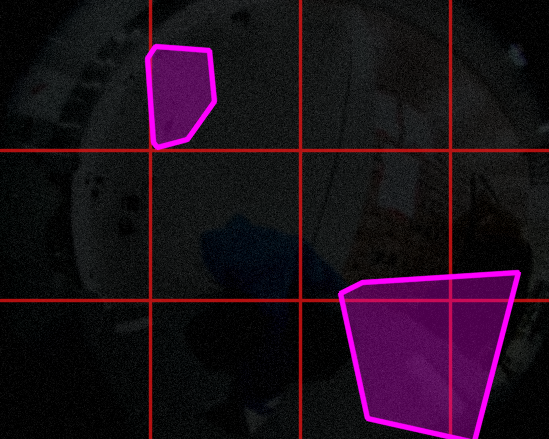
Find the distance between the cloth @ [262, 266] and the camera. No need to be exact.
8 cm
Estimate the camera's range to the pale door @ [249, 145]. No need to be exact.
11 cm
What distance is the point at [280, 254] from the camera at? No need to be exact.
8 cm
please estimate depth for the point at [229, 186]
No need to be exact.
11 cm
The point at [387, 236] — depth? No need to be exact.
46 cm
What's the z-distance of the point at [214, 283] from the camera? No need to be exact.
12 cm
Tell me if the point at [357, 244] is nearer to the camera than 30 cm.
no
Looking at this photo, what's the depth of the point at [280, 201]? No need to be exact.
10 cm
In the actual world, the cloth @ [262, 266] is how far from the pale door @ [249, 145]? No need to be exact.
10 cm
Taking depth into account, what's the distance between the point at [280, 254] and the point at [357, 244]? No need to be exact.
54 cm
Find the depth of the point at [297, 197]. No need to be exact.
10 cm
